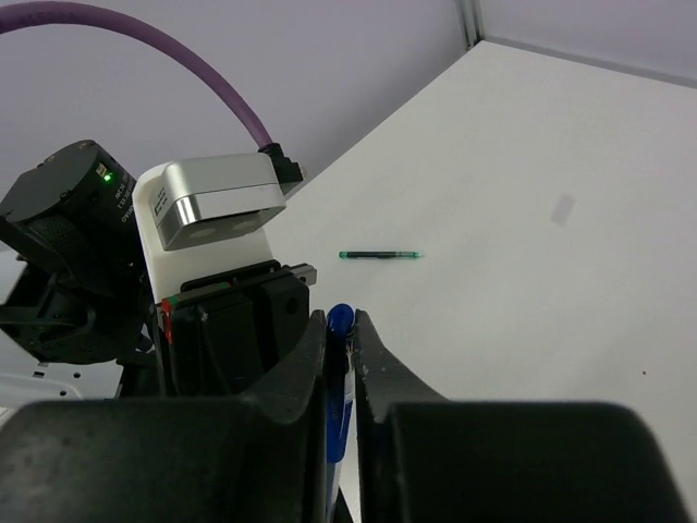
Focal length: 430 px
From this vantage point, how far off is point column 307, row 73 in mm? approximately 697 millimetres
I want the depth gap: how far behind point column 235, row 180 is point column 565, row 114 in mm? approximately 445 millimetres
Which object has the greater depth, point column 71, row 180 or point column 437, row 108? point column 437, row 108
Tell me if point column 48, row 266 is nearer to the camera than 500 millimetres. yes
What's the camera's distance to point column 454, row 119 in mm? approximately 686 millimetres
